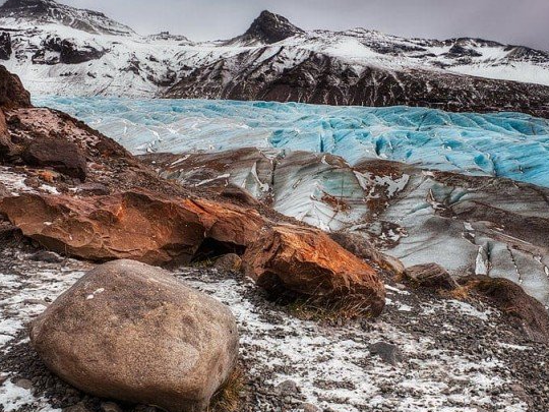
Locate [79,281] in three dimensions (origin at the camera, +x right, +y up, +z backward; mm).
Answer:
(-2081, -809, -4464)

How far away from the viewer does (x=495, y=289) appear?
843 centimetres

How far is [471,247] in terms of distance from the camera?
1910 centimetres

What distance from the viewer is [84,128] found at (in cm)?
1747

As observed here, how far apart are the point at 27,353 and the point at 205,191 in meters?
11.3

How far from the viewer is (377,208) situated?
25862 mm

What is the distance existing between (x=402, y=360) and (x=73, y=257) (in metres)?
5.79

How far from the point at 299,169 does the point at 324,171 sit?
2141mm

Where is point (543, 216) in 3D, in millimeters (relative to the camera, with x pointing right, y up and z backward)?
(15294, -573, -21775)

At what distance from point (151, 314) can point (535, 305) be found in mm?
7680

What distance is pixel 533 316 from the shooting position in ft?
24.7

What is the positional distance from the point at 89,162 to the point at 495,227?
20116mm

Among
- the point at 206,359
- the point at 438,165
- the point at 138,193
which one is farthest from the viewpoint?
the point at 438,165

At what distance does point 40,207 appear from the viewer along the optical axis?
25.8 feet

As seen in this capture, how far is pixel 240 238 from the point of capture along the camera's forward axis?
8.73 meters

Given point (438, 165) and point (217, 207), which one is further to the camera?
point (438, 165)

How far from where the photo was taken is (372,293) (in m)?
6.81

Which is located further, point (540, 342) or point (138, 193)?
point (138, 193)

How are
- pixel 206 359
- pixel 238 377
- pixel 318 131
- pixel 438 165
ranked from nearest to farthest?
1. pixel 206 359
2. pixel 238 377
3. pixel 438 165
4. pixel 318 131

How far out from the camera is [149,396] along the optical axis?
3.73 metres

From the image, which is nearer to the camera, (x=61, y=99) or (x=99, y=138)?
(x=99, y=138)

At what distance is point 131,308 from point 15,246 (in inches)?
174

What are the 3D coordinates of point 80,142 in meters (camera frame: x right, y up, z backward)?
(-7.41, 2.43, -15.99)
